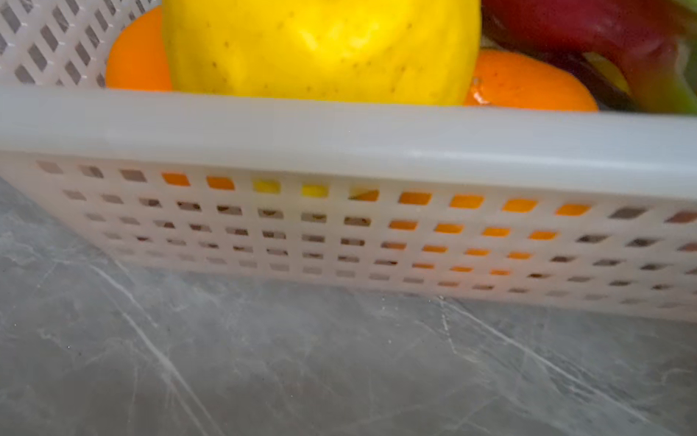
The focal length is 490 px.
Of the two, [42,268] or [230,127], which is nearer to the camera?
[230,127]

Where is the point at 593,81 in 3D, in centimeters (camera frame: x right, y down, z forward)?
(7.5, -4.0, 17.3)

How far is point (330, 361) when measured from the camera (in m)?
0.165

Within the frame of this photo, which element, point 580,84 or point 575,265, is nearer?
point 575,265

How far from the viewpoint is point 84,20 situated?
17.3cm

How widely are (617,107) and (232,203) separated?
12.7 centimetres

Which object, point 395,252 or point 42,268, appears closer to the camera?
point 395,252

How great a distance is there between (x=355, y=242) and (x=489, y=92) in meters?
0.065

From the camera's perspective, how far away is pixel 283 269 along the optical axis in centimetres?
16.2

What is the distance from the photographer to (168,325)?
0.165 m

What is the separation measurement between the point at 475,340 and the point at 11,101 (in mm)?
150

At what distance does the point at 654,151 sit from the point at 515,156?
20 millimetres

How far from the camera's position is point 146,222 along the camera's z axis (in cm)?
13.1

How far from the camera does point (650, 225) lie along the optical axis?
0.114 meters

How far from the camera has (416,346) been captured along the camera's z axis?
0.172m

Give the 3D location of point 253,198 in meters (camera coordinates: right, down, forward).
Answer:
(-0.022, -0.004, 0.109)

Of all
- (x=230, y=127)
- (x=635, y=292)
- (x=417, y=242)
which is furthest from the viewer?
(x=635, y=292)

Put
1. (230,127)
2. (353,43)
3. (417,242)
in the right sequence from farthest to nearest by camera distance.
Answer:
(417,242) → (353,43) → (230,127)

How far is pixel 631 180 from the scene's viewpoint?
81mm

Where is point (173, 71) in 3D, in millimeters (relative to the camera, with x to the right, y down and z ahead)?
(-48, -37, 127)

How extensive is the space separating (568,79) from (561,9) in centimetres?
2.0

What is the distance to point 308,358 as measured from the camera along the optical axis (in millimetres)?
165

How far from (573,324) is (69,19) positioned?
0.203 m
